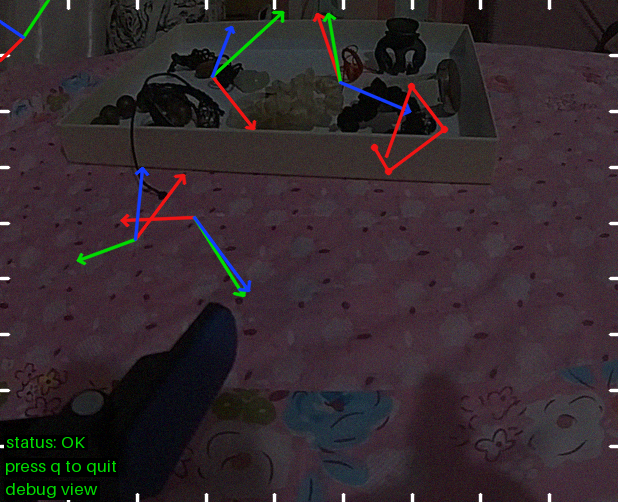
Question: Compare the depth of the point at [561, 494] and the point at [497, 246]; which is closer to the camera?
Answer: The point at [561, 494].

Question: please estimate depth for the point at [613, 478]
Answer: Around 14.0 centimetres.

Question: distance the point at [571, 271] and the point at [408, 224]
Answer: Roughly 9.5 centimetres.

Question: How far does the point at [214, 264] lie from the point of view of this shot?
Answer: Depth: 25.9 centimetres.

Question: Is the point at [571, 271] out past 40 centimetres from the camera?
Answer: Nope

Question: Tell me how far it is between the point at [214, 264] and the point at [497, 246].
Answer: About 15.5 centimetres, straight-line.

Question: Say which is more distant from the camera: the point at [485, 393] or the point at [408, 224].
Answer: The point at [408, 224] sits farther back.

